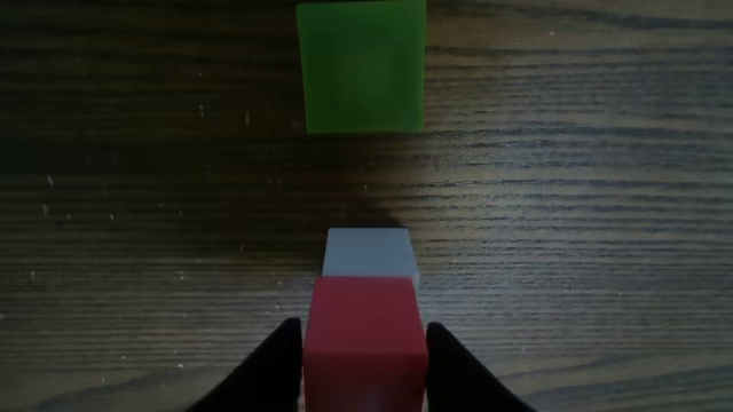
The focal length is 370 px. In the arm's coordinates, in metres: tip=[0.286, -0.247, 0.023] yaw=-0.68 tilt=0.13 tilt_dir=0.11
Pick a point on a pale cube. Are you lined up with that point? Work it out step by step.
Pale cube: at (368, 252)
Where the gripper would land: (356, 275)
Error right in the image: about 0.003 m
Error up in the image: about 0.017 m
Image right, in the arm's axes = (cos(yaw), sin(yaw)) = (cos(-0.68), sin(-0.68)) = (0.778, -0.629)
Image up, in the arm's axes = (-sin(yaw), cos(yaw)) = (0.629, 0.778)
Move = error right * image right + error up * image up = 0.003 * (0.778, -0.629) + 0.017 * (0.629, 0.778) = (0.013, 0.011) m
Goal = tip + move = (0.286, -0.247) + (0.013, 0.011) = (0.299, -0.236) m
Distance to move = sqrt(0.013^2 + 0.011^2) = 0.017 m
Lined up (within 0.02 m)? 0.017 < 0.02, so yes
